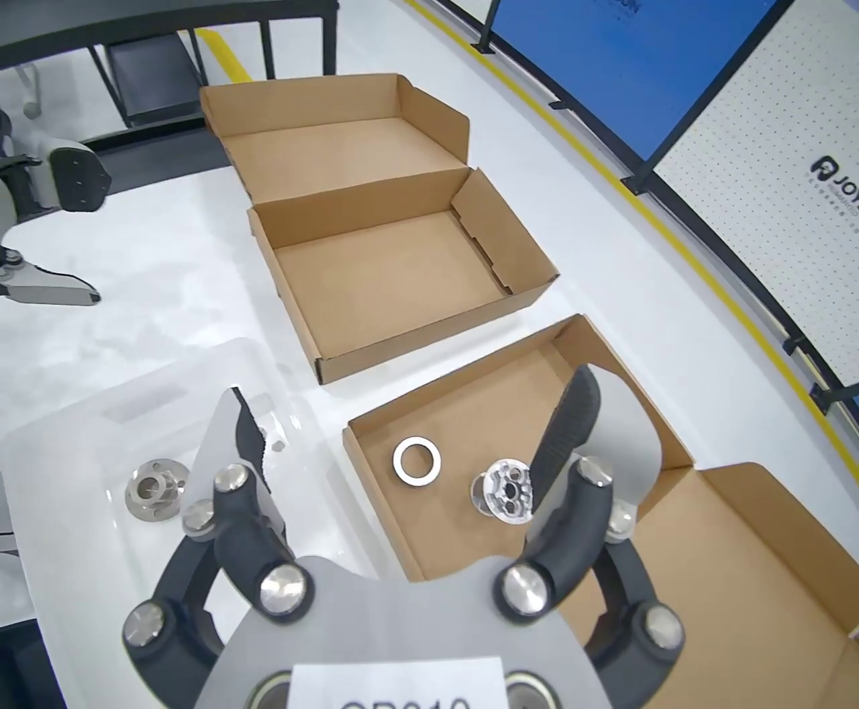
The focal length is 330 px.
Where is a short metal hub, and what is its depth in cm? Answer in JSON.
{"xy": [502, 493], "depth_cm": 28.7}
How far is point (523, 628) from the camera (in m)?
0.054
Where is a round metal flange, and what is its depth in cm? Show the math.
Position in the image: (156, 486)
Endpoints: (146, 521), (163, 458)
Span in the image = sqrt((163 - 146)**2 + (521 - 458)**2) = 65 px
Physical span ~ 5.2 cm
Distance = focal length * physical span / span in the image = 330 * 5.2 / 65 = 26.4 cm
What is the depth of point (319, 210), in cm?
39.8
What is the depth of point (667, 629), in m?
0.060
